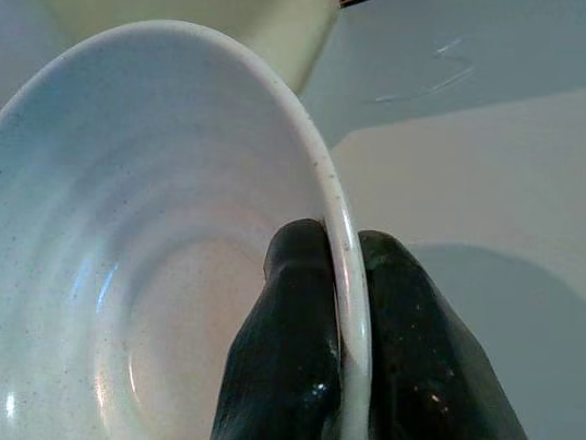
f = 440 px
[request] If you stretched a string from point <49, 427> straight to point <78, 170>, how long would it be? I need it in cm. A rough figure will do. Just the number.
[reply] 8
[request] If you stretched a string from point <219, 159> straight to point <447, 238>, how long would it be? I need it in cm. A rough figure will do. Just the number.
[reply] 15
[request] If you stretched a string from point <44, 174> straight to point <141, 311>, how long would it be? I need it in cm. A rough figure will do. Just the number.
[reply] 6
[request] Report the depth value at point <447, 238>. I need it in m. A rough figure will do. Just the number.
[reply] 0.24
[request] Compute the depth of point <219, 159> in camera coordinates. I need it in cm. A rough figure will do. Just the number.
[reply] 13
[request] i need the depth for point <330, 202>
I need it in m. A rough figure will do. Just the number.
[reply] 0.07
